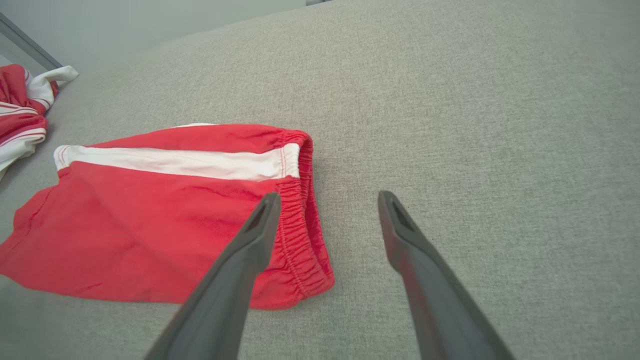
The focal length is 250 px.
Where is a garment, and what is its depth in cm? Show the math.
Pixel: (121, 236)
Edges: (166, 301), (169, 129)
Size in the image = sqrt((169 - 166)**2 + (301 - 129)**2) = 172 px
Physical size ~ 15.6 cm
Distance = focal length * physical size / size in the image = 250 * 15.6 / 172 = 22.7 cm
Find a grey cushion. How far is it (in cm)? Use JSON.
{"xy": [463, 103], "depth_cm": 20.8}
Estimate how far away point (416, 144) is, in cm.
19.9
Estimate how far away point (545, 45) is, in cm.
22.2
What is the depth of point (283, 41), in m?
0.32
